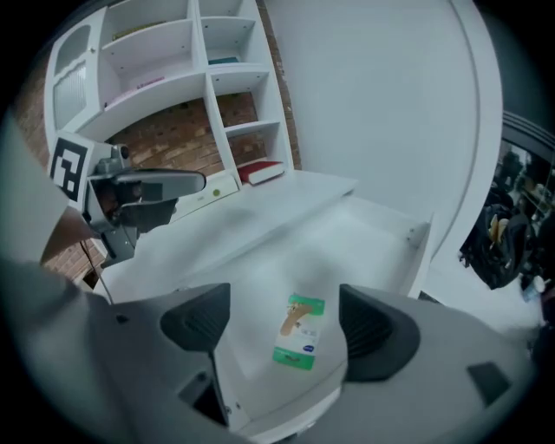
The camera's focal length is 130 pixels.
**What's the camera's distance to the small packet at (298, 334), in centimetres?**
18.4

**What's the range from the camera to point (368, 268), in centimetres?**
27.8

**What's the as-the-crow-flies distance from point (368, 268) to the small packet at (298, 334), in centimetres?**
22.1

**What depth does the camera see point (179, 307) at, in centimetres?**
4.3

**need distance point (199, 187) to point (179, 307)
Report lengths in centimetres.**
14.5

**Out of point (199, 187) and point (397, 240), which one is the farther away?**
point (397, 240)

**For this image, determine the depth of point (309, 160). Report lengths in centimetres.**
93.3

